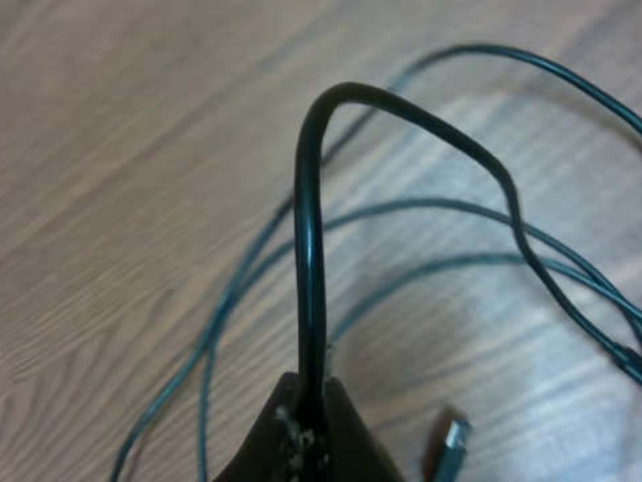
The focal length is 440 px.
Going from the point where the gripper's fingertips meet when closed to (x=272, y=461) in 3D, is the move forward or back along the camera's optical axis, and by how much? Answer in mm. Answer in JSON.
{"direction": "back", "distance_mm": 37}

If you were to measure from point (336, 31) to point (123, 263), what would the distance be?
0.657 ft

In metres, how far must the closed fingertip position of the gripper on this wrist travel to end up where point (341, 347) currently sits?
0.154

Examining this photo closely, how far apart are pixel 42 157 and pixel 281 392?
1.022 ft

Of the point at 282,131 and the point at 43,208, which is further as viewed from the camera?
the point at 43,208

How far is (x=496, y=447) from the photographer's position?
0.732ft

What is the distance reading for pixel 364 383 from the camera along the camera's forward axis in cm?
24.1

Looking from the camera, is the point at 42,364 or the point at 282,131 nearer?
the point at 282,131

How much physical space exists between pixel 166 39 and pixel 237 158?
10.3cm

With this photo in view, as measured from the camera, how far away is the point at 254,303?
10.26 inches

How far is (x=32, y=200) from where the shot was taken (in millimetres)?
307

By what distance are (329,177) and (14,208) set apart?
23.4 centimetres

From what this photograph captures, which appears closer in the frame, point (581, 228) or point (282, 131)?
point (581, 228)

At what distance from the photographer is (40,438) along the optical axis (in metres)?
0.286

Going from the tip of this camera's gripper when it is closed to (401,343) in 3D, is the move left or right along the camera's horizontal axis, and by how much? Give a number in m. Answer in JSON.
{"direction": "right", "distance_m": 0.046}

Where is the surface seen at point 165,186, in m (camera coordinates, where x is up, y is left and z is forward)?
(0.035, 0.102, 0.282)

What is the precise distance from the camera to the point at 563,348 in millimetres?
220

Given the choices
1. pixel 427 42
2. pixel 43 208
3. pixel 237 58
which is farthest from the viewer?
pixel 43 208

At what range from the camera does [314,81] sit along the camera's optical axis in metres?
0.265

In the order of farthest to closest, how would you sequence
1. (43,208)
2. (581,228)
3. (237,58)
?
(43,208)
(237,58)
(581,228)

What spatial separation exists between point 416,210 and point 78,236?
22.6 cm

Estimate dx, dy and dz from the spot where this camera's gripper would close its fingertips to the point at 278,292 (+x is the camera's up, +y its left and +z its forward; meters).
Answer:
(0.003, 0.023, 0.163)

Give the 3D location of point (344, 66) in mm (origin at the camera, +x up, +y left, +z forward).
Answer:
(105, -14, 262)

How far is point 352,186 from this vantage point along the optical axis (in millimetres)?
254

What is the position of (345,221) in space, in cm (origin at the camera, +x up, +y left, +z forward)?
(1.1, -1.4, 25.3)

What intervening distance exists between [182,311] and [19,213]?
15.0 centimetres

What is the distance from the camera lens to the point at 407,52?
9.99 inches
